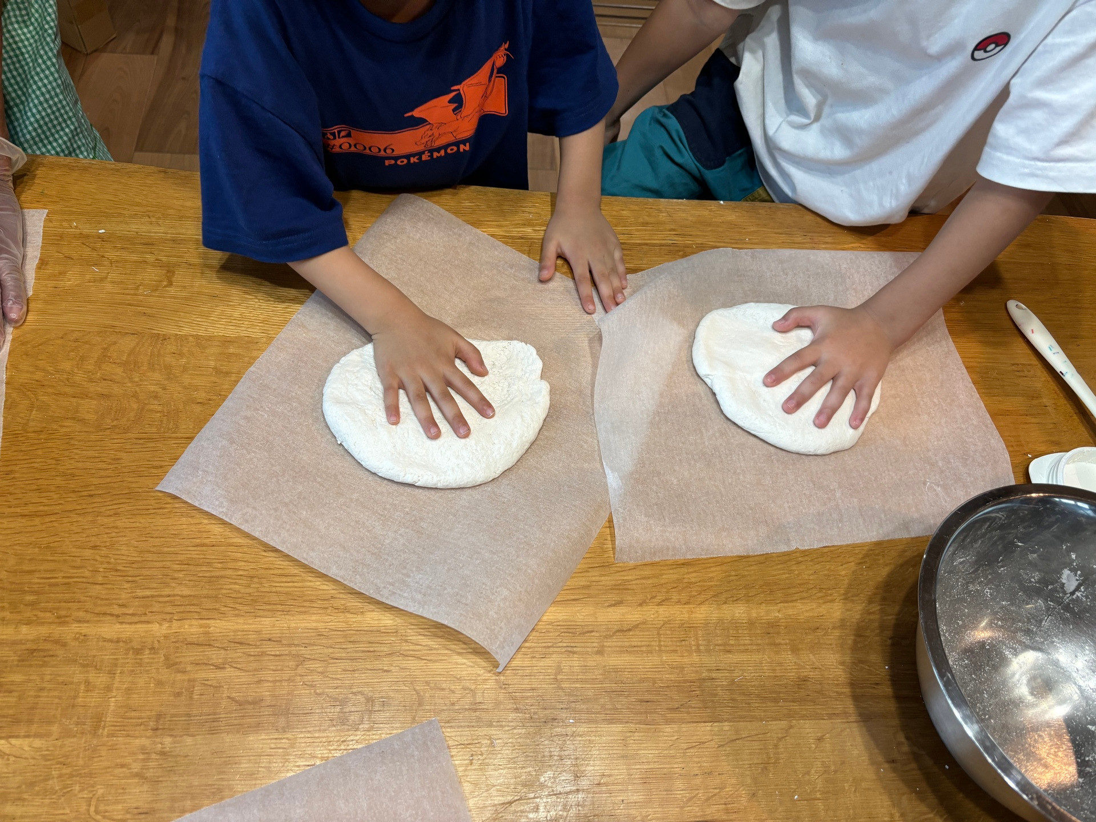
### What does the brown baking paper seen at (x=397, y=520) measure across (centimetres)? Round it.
36 centimetres or so.

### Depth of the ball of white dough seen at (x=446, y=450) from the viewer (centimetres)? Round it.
It's 74 centimetres away.

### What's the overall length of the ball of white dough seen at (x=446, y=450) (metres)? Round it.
I'd guess 0.18 metres.

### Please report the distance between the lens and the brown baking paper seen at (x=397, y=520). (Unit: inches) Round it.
28 inches, roughly.

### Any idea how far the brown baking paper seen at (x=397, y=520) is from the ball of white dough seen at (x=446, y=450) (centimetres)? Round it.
7 centimetres or so.

